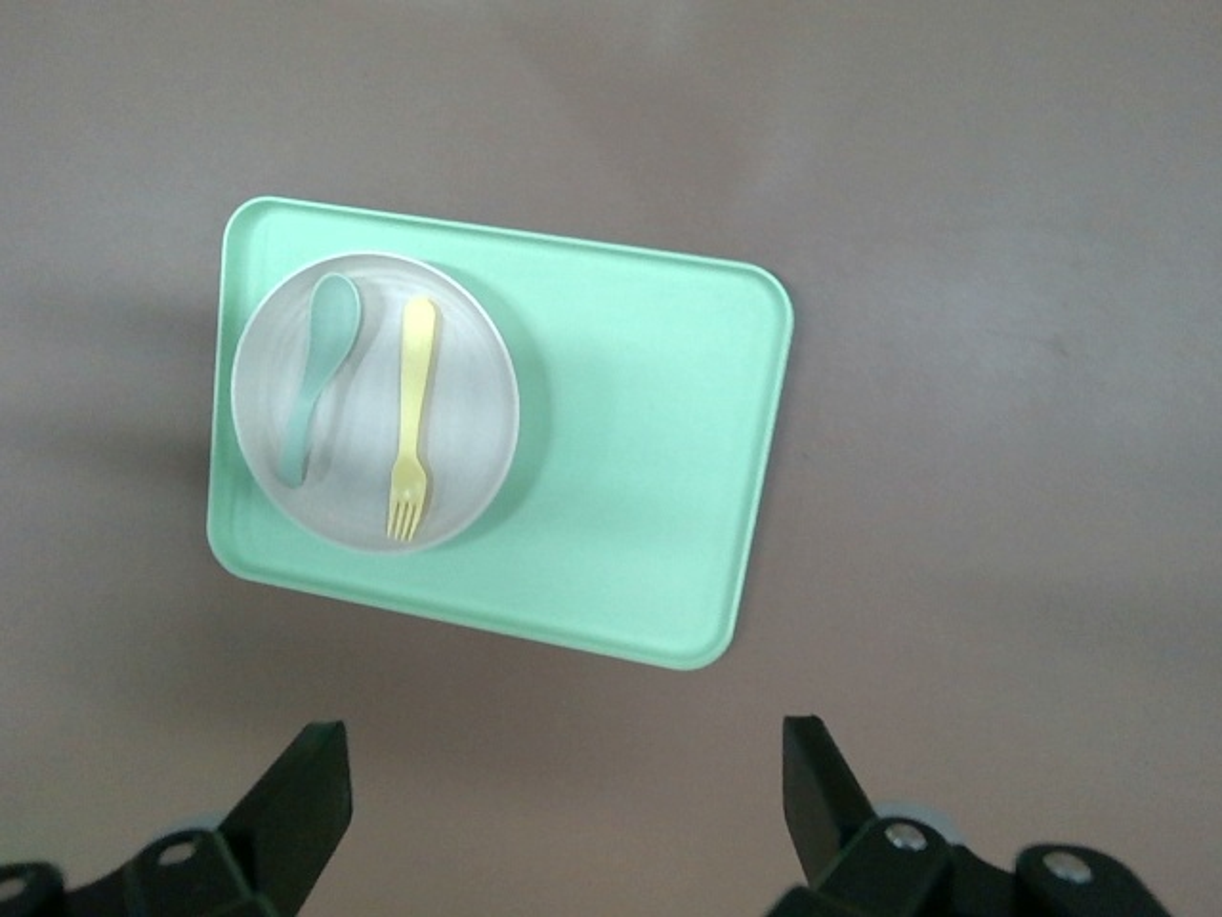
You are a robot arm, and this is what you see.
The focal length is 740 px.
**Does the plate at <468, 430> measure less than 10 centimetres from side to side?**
no

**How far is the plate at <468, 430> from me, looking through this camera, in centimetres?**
49.4

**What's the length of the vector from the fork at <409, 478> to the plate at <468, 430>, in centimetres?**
5.2

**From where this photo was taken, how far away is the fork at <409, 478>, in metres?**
0.498

